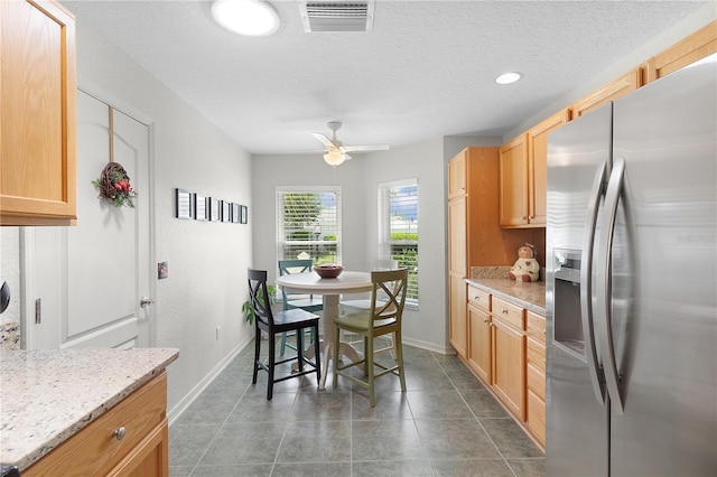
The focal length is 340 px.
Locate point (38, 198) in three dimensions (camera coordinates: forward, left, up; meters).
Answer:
(1.03, 0.97, 0.12)

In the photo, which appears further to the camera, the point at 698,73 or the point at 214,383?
the point at 214,383

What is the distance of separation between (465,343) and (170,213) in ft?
9.47

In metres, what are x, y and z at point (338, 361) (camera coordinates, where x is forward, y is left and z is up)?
(3.23, 0.19, -1.17)

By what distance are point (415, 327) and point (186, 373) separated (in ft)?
8.44

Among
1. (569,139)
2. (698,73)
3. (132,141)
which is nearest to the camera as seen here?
(698,73)

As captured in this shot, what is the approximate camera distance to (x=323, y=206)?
4.80 m

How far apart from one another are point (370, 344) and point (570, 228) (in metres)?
1.83

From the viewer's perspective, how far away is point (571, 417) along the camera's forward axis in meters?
1.36

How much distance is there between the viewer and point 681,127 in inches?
36.1

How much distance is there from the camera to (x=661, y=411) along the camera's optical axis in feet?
3.16

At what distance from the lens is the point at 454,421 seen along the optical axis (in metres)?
2.46

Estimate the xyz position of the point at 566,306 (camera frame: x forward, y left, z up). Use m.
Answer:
(1.46, -0.89, -0.29)

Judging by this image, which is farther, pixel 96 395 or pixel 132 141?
pixel 132 141

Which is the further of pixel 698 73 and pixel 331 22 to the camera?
pixel 331 22

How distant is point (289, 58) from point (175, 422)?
2.66 m

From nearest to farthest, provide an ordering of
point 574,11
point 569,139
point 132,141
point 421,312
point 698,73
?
1. point 698,73
2. point 569,139
3. point 574,11
4. point 132,141
5. point 421,312

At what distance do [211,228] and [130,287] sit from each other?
1212 mm

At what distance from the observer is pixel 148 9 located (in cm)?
167

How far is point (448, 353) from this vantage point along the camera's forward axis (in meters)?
3.86

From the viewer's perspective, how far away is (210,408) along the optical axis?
8.79ft

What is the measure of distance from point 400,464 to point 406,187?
3112 millimetres

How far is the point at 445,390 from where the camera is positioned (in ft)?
9.70
